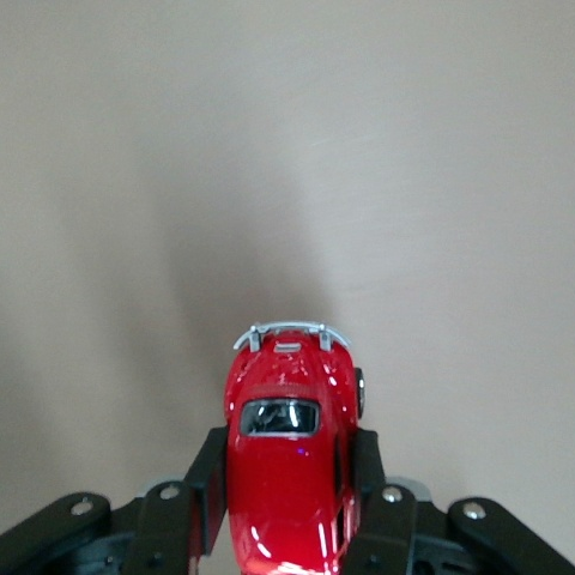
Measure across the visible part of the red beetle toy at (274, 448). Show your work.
Actual span ≈ 3.7 cm
Opposite edges: (228, 448), (350, 448)
Span in pixels = 350 - 228 = 122 px
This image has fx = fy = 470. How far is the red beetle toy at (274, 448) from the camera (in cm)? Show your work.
Depth = focal length * actual span / span in pixels = 470 * 3.7 / 122 = 14.3 cm
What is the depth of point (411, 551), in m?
0.092
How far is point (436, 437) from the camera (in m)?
0.279
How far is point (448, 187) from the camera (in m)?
0.265
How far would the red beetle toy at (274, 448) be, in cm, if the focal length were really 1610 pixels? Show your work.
Depth = focal length * actual span / span in pixels = 1610 * 3.7 / 122 = 48.8 cm
